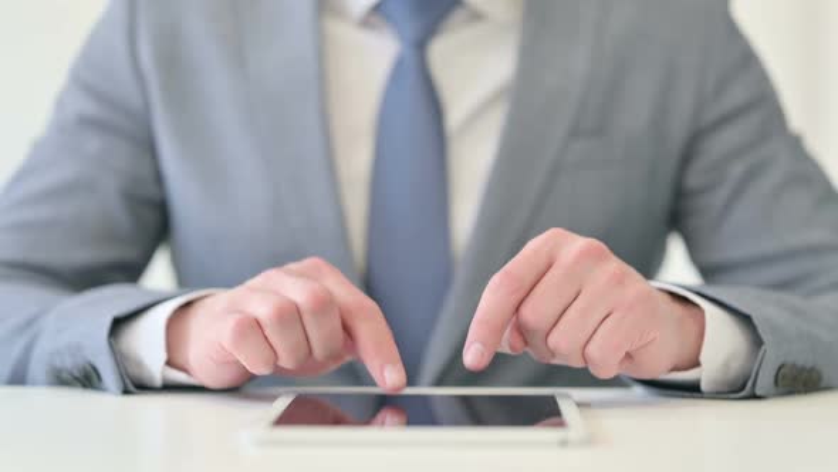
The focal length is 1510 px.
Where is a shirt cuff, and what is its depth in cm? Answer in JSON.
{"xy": [717, 349], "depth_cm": 103.8}
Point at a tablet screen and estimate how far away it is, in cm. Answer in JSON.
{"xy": [421, 411], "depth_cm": 87.7}
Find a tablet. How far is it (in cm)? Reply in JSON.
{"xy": [421, 417], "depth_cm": 86.0}
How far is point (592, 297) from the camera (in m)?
0.972
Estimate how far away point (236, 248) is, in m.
1.377
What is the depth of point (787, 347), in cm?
104.9
